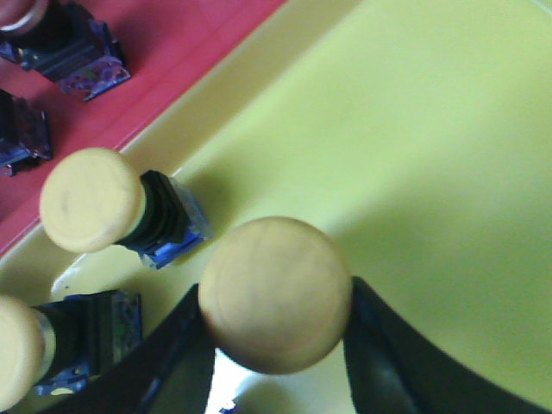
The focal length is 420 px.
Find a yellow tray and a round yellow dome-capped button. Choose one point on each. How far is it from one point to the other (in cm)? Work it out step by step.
Yellow tray: pixel (385, 122), depth ≈ 21.0 cm
Round yellow dome-capped button: pixel (92, 198), depth ≈ 14.9 cm
Offset in the image plane ≈ 12.4 cm
Depth offset = 21.0 − 14.9 = 6.1 cm
Distance = √(offset in the image plane² + depth offset²) = √(12.4² + 6.1²) = 13.8 cm
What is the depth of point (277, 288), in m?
0.101
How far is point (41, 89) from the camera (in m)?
0.261
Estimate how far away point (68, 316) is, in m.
0.174
